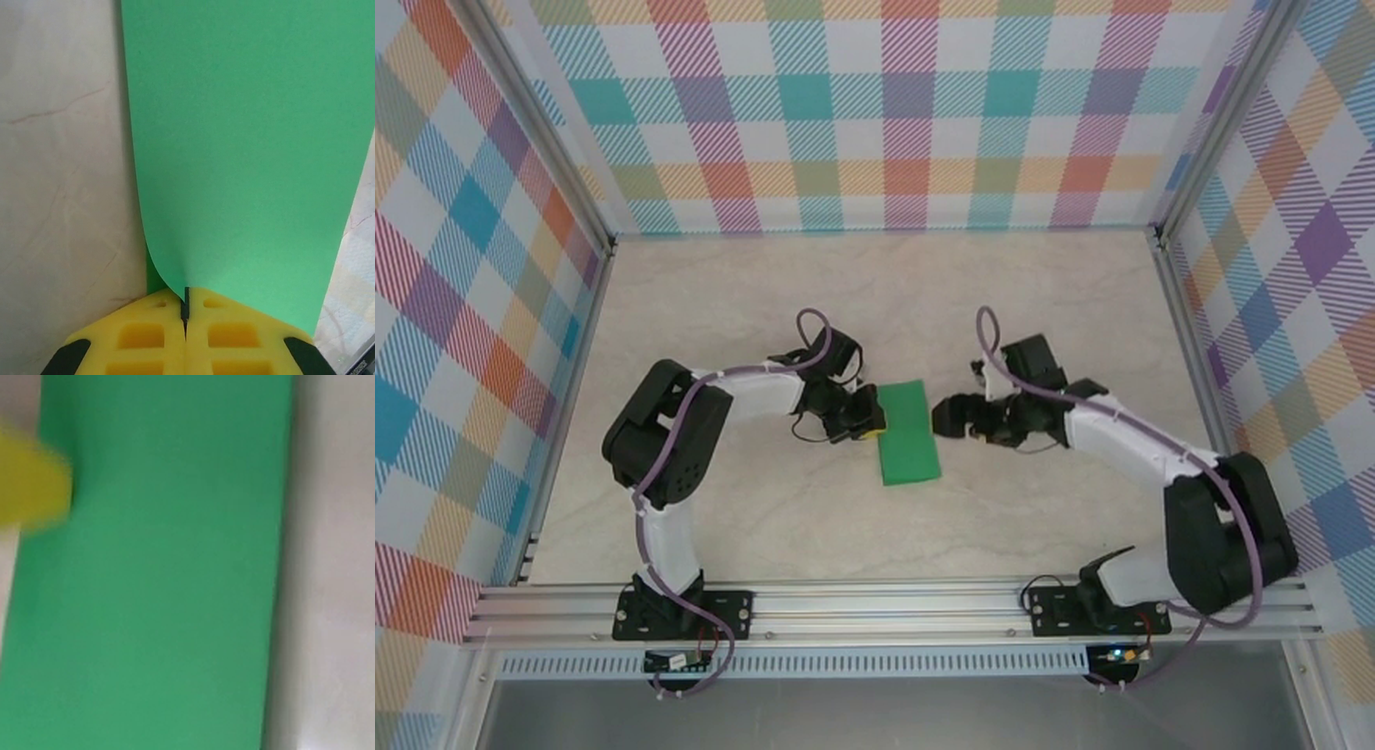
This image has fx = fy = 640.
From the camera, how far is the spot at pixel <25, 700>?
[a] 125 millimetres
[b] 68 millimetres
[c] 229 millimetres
c

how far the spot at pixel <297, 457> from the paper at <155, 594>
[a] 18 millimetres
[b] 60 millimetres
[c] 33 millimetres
b

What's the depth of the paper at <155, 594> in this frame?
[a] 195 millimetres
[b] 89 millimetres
a

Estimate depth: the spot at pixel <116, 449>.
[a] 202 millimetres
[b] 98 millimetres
a

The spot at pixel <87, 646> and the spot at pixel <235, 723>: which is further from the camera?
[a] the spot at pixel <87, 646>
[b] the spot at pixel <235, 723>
a

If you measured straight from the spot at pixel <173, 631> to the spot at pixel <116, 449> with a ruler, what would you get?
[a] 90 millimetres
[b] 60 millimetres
b

